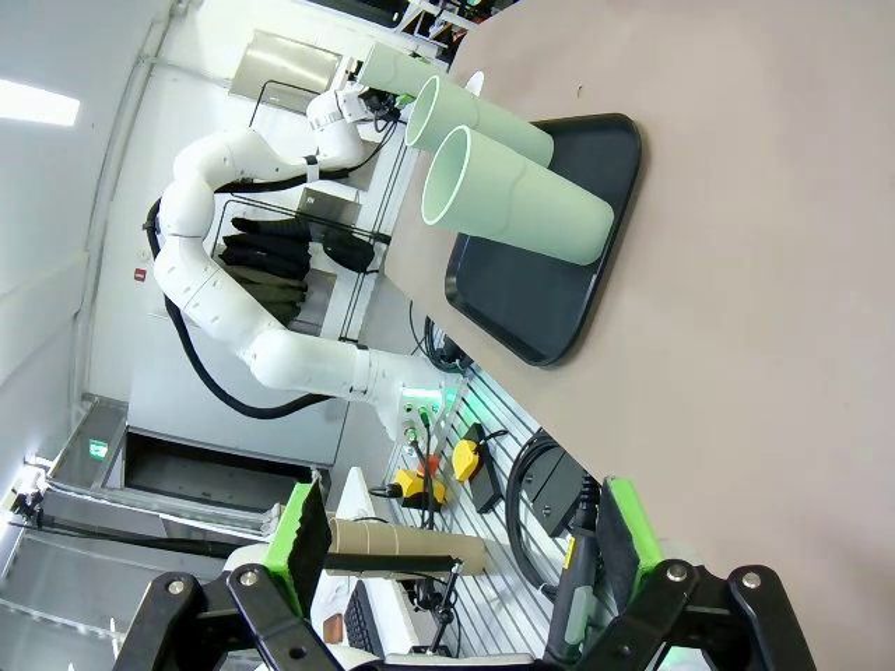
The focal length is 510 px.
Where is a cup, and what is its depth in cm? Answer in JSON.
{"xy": [485, 192], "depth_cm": 37.4}
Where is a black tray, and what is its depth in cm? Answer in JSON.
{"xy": [529, 299], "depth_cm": 54.7}
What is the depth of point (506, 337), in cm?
55.7
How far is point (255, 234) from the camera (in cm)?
379.2
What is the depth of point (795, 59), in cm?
26.5
